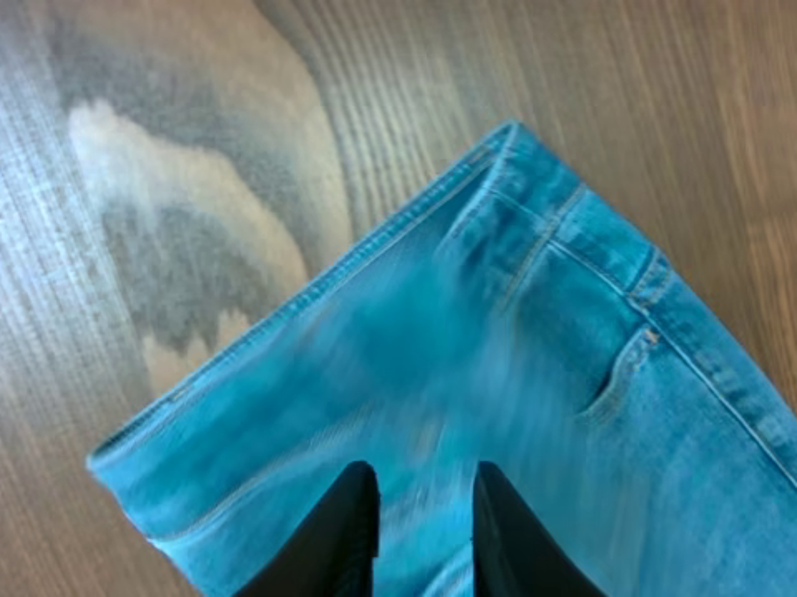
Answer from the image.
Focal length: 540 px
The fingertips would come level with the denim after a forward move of 14 cm.
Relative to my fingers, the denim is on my right.
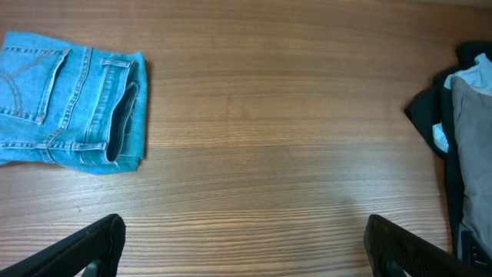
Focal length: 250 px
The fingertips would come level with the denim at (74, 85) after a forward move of 34 cm.
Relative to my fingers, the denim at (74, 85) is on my left.
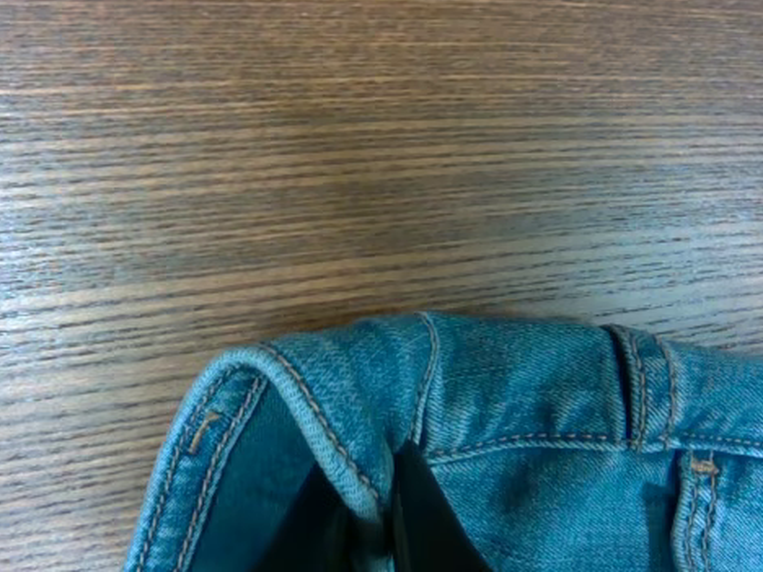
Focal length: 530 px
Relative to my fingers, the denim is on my right.
